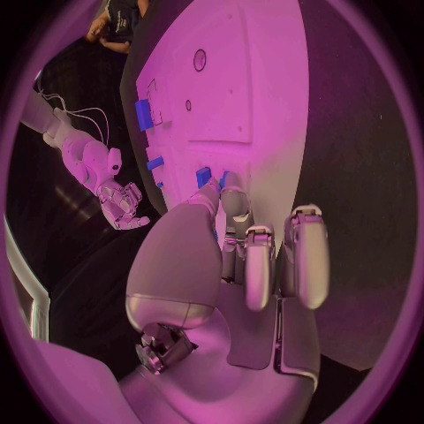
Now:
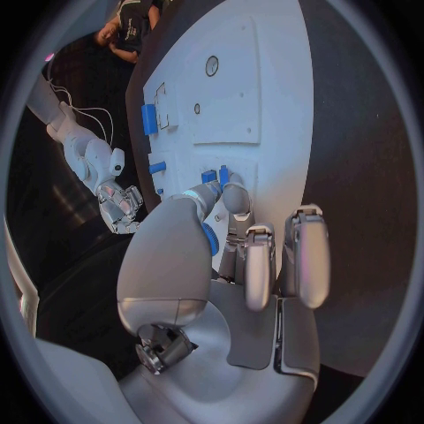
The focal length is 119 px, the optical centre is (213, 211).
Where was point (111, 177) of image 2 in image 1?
[110, 177]
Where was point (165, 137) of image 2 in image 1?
[161, 132]
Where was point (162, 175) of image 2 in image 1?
[161, 170]
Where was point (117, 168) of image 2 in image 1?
[114, 167]
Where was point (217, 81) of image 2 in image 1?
[207, 77]
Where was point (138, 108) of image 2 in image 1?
[132, 103]
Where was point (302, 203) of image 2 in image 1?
[297, 202]
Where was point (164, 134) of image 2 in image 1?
[160, 129]
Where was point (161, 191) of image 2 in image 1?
[161, 184]
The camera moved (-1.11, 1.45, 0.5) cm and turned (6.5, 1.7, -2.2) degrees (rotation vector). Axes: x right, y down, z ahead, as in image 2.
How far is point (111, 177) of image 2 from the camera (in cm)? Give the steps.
In image 1: (110, 177)
Lens distortion: too large to triangulate
Depth by eye ≈ 24.9 cm
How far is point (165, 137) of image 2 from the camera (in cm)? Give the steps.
In image 1: (161, 132)
Lens distortion: too large to triangulate
Depth by eye ≈ 23.6 cm
